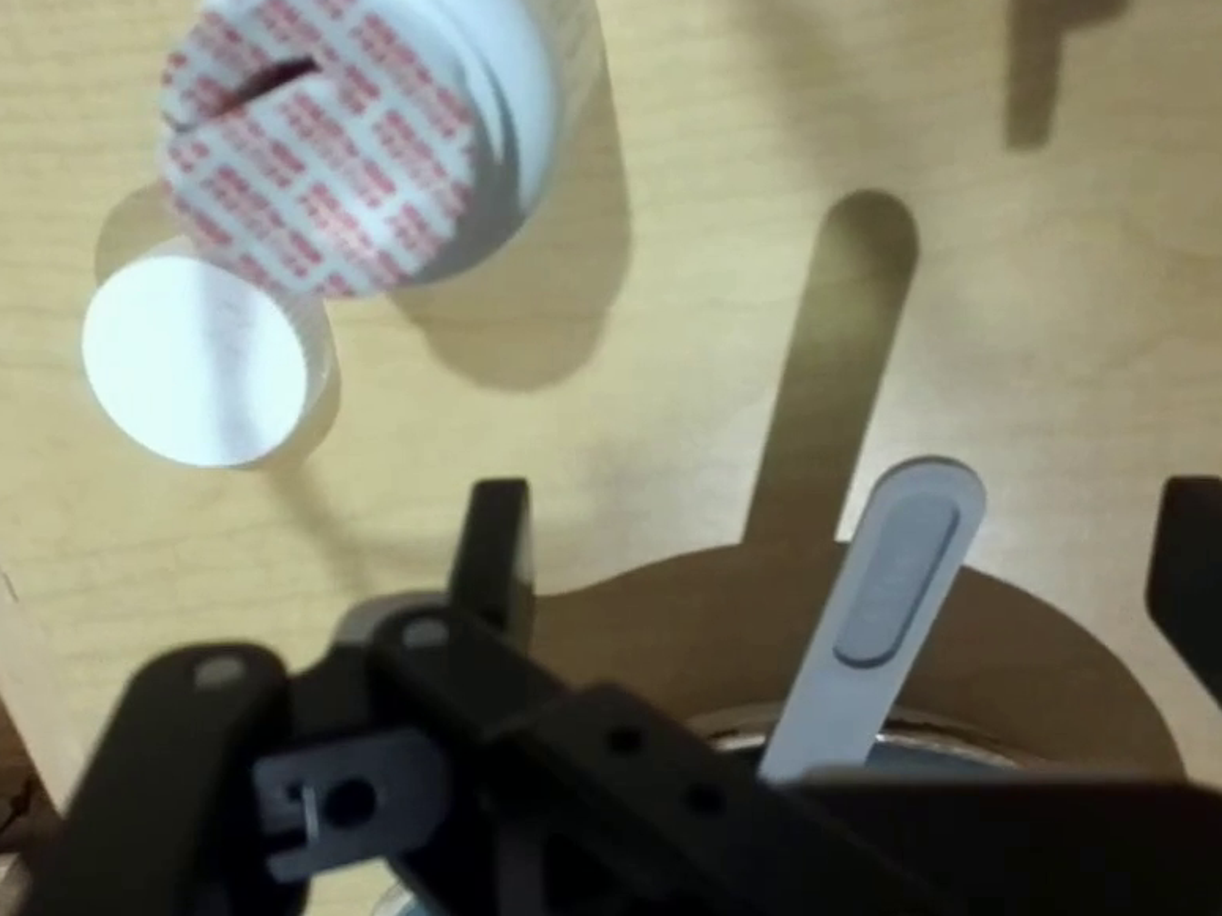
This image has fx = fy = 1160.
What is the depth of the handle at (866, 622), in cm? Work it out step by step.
Physical span ≈ 1.9 cm
Edge pixels: (827, 604), (921, 647)
Span in the image = √((921 − 827)² + (647 − 604)²) = 103 px
Depth = focal length × physical span / span in the image = 1160 × 1.9 / 103 = 21.4 cm
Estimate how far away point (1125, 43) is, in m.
0.20
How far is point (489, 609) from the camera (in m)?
0.12
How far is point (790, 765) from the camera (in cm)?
22.2
